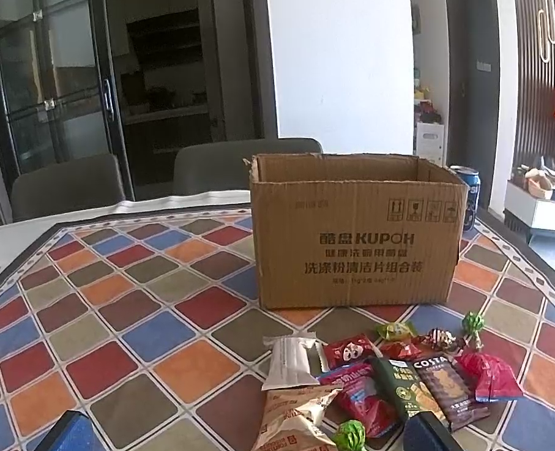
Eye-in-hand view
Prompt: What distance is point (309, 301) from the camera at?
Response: It's 410 millimeters away.

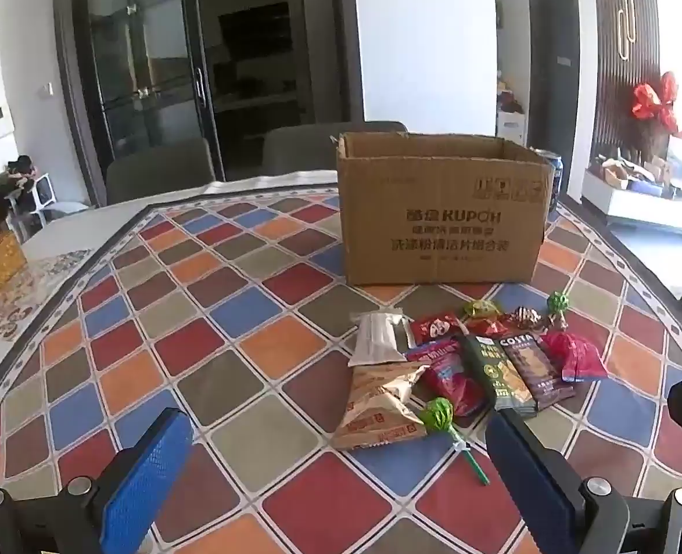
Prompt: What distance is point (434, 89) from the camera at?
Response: It's 1335 millimeters away.

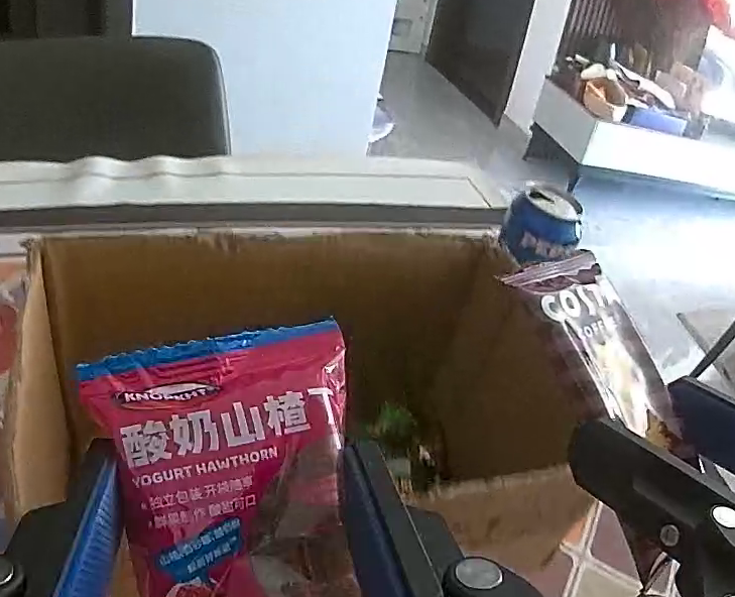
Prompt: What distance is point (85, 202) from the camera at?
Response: It's 515 millimeters away.

